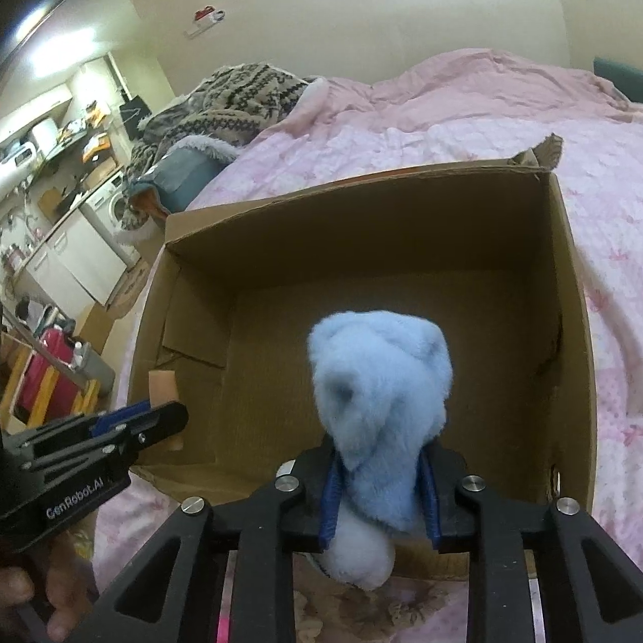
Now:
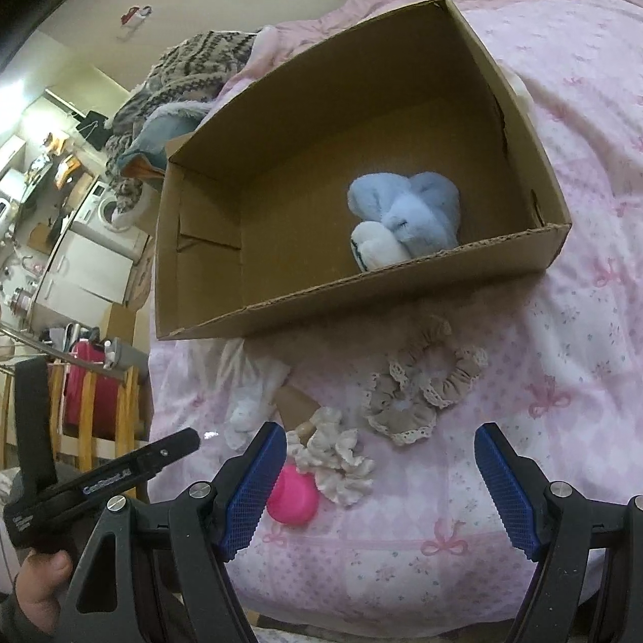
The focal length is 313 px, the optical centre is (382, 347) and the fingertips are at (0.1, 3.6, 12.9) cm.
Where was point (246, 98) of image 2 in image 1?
[267, 214]
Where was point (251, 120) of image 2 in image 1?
[267, 237]
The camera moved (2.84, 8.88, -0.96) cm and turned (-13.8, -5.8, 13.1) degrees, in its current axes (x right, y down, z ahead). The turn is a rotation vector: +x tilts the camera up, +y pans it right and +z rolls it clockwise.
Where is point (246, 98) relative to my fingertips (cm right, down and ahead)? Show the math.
Match in image 1: (267, 214)
Lens distortion: too large to triangulate
Estimated depth ~ 17.2 cm
Right of the camera ~ -10.9 cm
Down from the camera ~ -19.8 cm
Offset = (right, down, depth) - fingertips = (-10.9, -19.8, 17.2) - (0.1, 3.6, 12.9) = (-11.0, -23.4, 4.3) cm
Between the fingers? no
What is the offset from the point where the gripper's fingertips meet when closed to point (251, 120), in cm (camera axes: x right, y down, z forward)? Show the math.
Match in image 1: (267, 237)
Lens distortion: too large to triangulate
Estimated depth ~ 20.0 cm
Right of the camera ~ -11.4 cm
Down from the camera ~ -19.7 cm
Offset = (right, down, depth) - fingertips = (-11.4, -19.7, 20.0) - (0.1, 3.6, 12.9) = (-11.5, -23.3, 7.1) cm
Between the fingers? no
